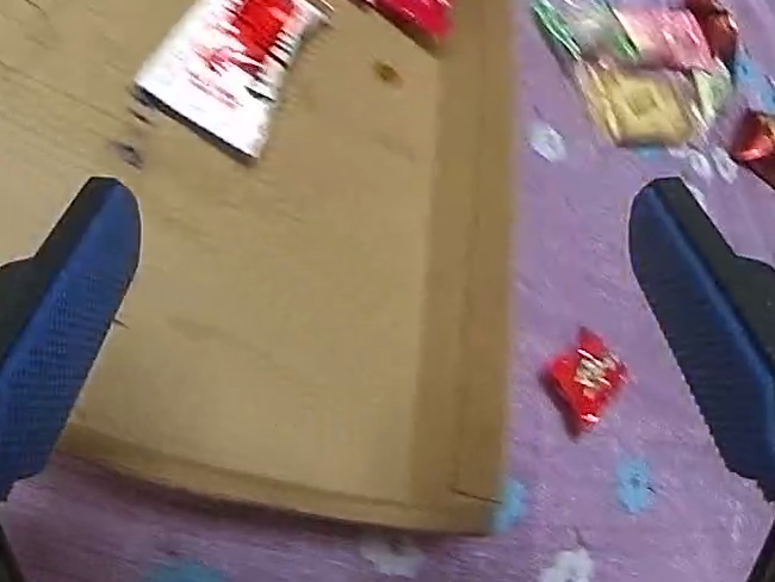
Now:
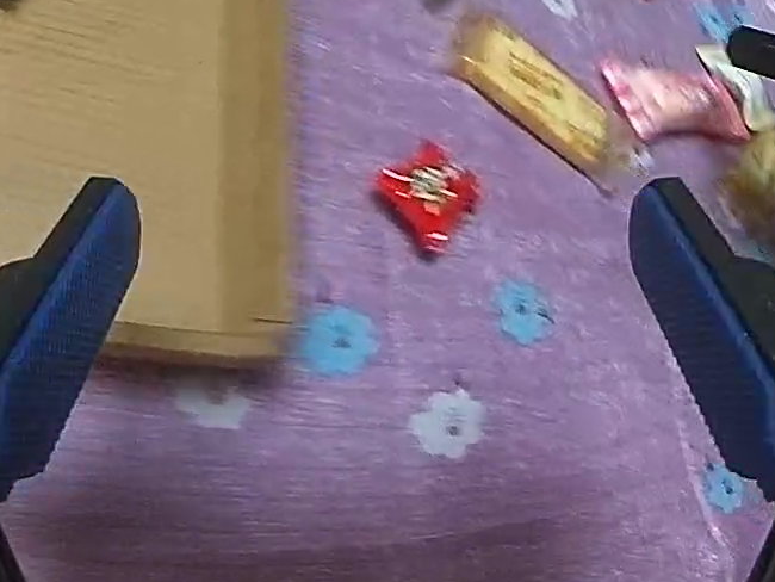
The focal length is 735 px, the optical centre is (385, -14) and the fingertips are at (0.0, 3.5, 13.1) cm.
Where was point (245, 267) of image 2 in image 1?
[443, 440]
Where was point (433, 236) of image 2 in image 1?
[586, 418]
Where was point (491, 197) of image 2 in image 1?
[626, 383]
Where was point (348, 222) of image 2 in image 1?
[517, 398]
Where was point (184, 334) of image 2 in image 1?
[391, 504]
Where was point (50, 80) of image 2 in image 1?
[280, 245]
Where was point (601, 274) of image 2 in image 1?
[697, 456]
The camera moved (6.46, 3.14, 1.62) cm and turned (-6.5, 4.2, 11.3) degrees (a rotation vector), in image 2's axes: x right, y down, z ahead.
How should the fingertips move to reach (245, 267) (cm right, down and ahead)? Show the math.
In image 1: (443, 440)
Lens distortion: too large to triangulate
Estimated depth ≈ 18.0 cm
Right of the camera ≈ -3.7 cm
Down from the camera ≈ 7.4 cm
Offset = (right, down, depth) − fingertips = (-3.7, 7.4, 18.0) − (0.0, 3.5, 13.1) = (-3.7, 3.9, 4.9) cm
Is that point where the fingertips would close? no
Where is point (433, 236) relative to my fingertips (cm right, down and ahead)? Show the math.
In image 1: (586, 418)
Lens distortion: too large to triangulate
Estimated depth ≈ 22.2 cm
Right of the camera ≈ 1.5 cm
Down from the camera ≈ 7.9 cm
Offset = (right, down, depth) − fingertips = (1.5, 7.9, 22.2) − (0.0, 3.5, 13.1) = (1.5, 4.4, 9.1) cm
Is that point where the fingertips would close? no
